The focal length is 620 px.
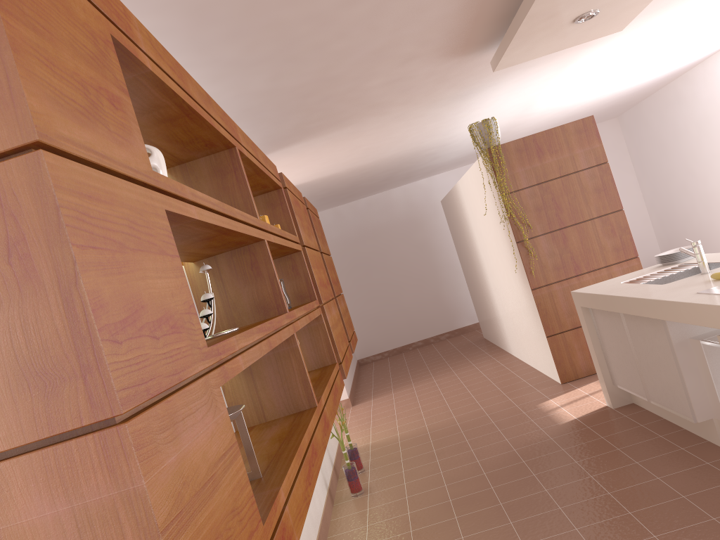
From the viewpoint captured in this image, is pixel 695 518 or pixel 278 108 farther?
pixel 278 108

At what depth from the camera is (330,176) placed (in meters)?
6.97

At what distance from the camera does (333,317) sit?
3820 mm

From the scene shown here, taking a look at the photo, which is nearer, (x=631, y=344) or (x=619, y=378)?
(x=631, y=344)

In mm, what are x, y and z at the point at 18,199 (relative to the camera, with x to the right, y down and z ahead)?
(-405, -84, 739)

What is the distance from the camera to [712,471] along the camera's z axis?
2.81 meters

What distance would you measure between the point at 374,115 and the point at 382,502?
2.87 meters

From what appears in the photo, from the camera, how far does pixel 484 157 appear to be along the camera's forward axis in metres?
5.18

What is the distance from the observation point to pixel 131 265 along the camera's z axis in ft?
2.95

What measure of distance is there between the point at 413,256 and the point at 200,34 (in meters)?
7.34

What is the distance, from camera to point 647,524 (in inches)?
99.7

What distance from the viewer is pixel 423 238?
977 cm

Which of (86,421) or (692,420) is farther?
(692,420)

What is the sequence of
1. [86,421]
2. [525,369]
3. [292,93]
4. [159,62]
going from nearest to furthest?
[86,421]
[159,62]
[292,93]
[525,369]

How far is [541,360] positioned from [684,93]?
4431 mm

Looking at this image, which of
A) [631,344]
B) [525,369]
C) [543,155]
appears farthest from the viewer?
[525,369]

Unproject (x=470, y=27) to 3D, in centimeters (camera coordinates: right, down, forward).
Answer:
(63, -140, 360)

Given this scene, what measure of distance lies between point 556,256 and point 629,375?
153 centimetres

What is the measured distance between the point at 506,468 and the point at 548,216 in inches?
87.9

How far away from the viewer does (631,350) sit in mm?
3545

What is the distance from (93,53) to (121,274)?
42cm

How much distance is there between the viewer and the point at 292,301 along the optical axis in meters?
3.22

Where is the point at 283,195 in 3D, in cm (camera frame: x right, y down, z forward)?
(-39, -39, 322)
